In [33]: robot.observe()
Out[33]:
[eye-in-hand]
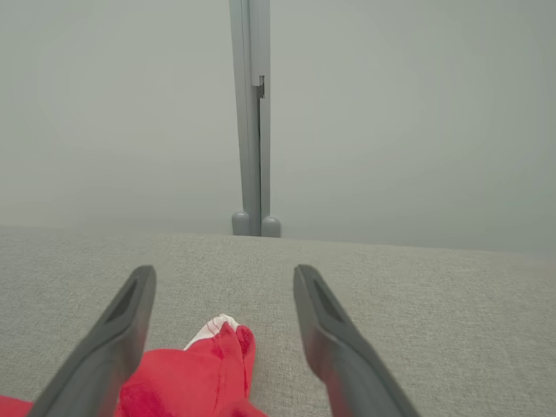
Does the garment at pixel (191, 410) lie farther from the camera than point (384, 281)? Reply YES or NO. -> NO
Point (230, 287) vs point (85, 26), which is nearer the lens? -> It looks like point (230, 287) is nearer.
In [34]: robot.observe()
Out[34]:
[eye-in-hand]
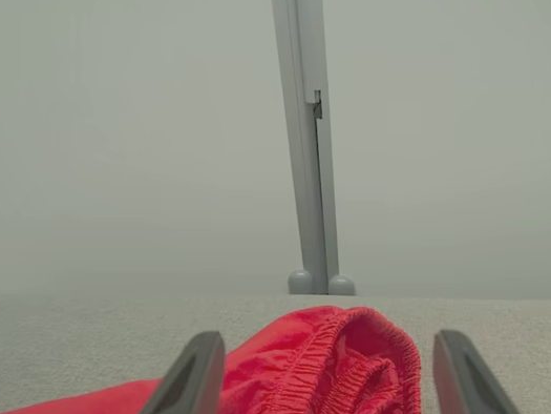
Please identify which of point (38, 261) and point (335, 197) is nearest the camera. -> Point (335, 197), by the look of it.
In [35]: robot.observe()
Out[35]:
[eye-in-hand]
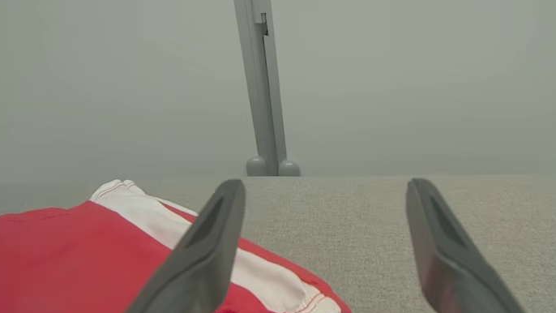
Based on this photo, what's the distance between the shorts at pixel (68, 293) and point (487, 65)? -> ~61.3 cm
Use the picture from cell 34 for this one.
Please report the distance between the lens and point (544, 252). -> I'd say 67.0 cm.
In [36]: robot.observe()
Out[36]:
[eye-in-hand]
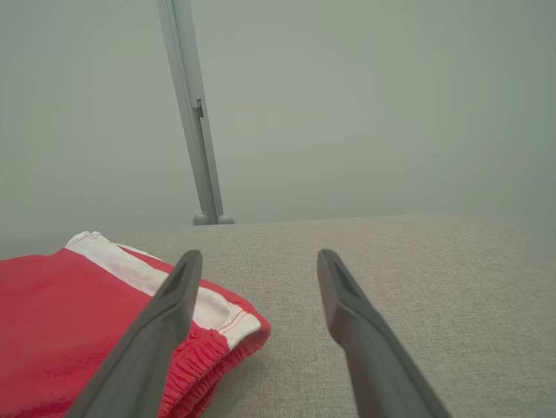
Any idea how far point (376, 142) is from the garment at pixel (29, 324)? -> They're about 62.2 cm apart.
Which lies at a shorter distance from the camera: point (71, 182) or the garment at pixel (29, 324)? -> It looks like the garment at pixel (29, 324) is nearer.
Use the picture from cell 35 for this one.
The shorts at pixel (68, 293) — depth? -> About 25.3 cm.
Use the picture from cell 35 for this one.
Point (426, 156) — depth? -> Around 68.9 cm.
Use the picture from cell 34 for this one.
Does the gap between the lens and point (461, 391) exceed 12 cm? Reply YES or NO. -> NO
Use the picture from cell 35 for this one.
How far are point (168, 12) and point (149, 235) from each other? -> They're about 47.8 cm apart.
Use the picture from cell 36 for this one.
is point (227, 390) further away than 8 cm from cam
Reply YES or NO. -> YES
